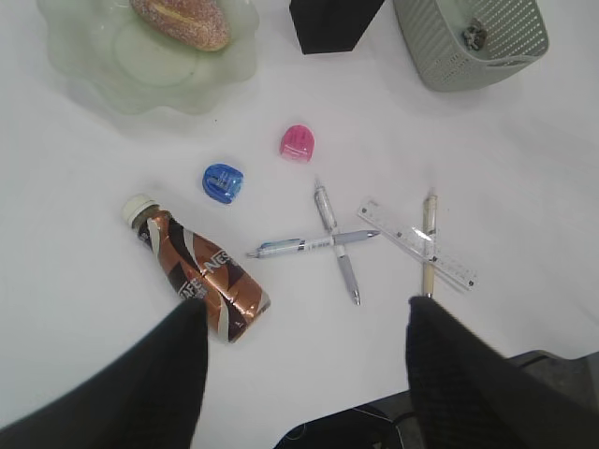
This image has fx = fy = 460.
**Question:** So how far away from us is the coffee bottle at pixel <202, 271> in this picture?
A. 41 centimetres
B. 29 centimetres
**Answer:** A. 41 centimetres

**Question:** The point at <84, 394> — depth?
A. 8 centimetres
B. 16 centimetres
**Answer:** A. 8 centimetres

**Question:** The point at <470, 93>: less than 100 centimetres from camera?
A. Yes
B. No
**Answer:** A. Yes

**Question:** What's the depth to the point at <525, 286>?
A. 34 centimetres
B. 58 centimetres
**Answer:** B. 58 centimetres

